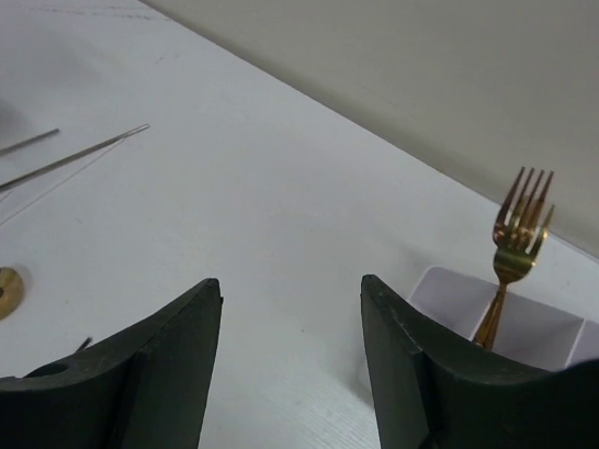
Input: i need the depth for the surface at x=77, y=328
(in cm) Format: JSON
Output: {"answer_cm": 36.6}
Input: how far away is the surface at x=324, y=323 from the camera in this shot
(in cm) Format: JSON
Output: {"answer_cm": 37.6}
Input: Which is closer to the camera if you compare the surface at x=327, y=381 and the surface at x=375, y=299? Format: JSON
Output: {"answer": "surface at x=375, y=299"}
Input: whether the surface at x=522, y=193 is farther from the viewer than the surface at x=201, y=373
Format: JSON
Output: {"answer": true}
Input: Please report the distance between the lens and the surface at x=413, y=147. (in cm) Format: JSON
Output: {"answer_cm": 48.1}
